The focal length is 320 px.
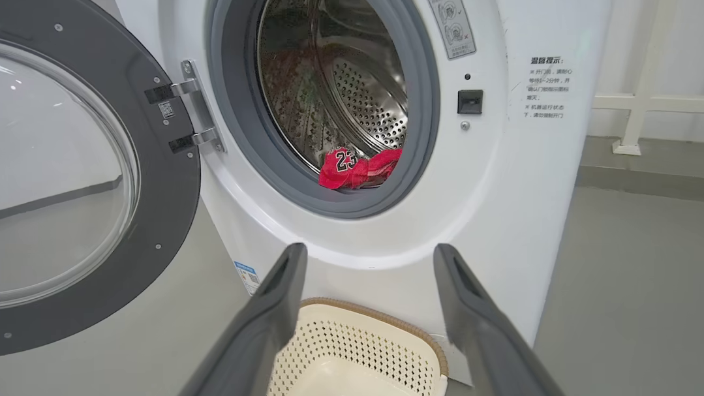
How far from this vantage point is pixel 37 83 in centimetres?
38.7

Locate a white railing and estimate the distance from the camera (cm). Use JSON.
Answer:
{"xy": [647, 96], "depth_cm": 97.3}

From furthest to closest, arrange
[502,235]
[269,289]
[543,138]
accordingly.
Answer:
[502,235] > [543,138] > [269,289]

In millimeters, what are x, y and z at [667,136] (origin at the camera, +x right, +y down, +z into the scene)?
(1095, -216, 1068)

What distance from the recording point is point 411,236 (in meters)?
0.44

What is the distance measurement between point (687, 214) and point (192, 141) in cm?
123.8

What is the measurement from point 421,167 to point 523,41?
162 mm

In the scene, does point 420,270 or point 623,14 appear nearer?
point 420,270

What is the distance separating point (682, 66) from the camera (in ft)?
3.09

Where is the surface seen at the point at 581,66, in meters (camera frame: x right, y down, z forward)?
(0.173, -0.100, 0.242)

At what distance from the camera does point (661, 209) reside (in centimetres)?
87.6

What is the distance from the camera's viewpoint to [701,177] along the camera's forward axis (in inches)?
33.83

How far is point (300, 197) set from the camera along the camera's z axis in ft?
1.72

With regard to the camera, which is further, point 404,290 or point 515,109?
point 404,290

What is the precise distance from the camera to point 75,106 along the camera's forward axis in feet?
1.35

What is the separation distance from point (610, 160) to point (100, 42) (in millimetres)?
1312

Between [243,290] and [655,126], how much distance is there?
1451 millimetres

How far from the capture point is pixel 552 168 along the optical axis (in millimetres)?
285
